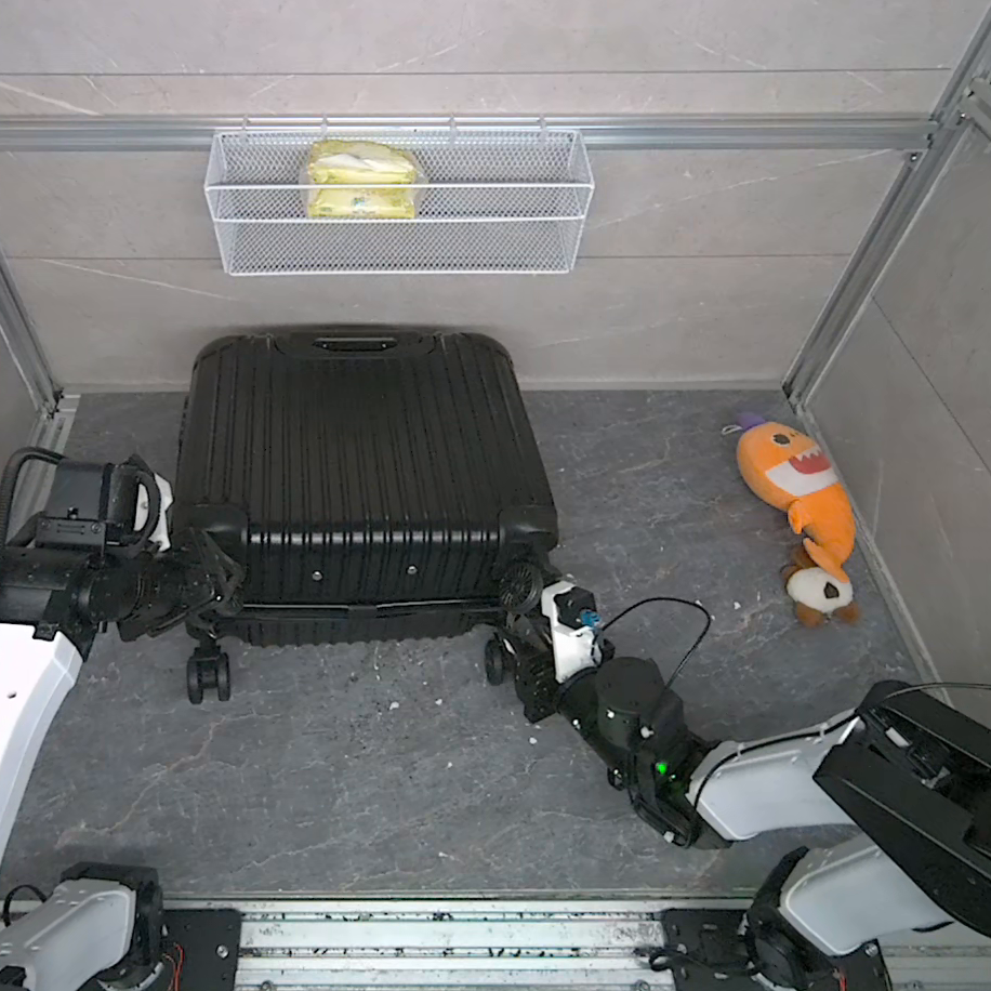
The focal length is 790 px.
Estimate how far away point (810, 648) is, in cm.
96.1
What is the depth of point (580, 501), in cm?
110.1
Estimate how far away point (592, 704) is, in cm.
75.1
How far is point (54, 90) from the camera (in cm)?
91.5
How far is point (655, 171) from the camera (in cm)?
99.3
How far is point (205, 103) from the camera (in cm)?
91.9
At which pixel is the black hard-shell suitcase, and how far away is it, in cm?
(356, 503), 78.6 cm
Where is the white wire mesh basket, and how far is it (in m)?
(324, 200), 0.882 m
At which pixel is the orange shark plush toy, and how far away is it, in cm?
(787, 468), 103.3 cm
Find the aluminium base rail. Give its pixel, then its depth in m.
(315, 966), 0.754 m
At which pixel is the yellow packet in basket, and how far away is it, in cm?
(347, 177), 89.5 cm
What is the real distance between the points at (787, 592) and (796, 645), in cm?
6.7
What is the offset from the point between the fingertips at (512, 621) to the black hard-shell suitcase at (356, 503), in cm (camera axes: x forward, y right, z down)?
-8.6, -16.9, -13.5
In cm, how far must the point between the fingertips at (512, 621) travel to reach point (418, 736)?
16.9
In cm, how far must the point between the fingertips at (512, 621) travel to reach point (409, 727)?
16.9
